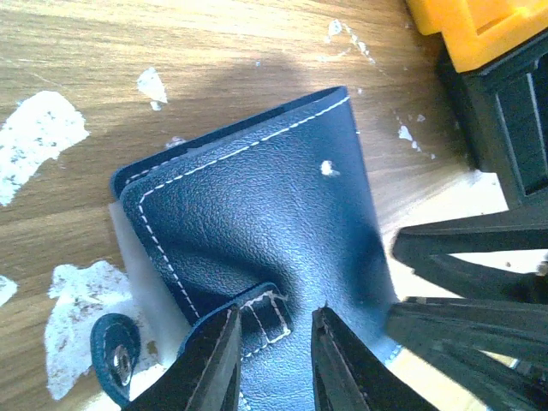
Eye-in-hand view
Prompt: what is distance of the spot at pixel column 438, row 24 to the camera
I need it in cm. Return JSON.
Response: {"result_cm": 14}

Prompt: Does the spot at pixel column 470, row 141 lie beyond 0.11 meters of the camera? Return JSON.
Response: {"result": true}

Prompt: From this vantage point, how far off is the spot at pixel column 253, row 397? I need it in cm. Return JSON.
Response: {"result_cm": 10}

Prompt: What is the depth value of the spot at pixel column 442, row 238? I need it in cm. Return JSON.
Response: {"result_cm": 12}

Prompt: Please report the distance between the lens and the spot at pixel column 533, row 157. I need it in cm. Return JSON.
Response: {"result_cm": 19}

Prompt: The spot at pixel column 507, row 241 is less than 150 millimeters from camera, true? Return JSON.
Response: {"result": true}

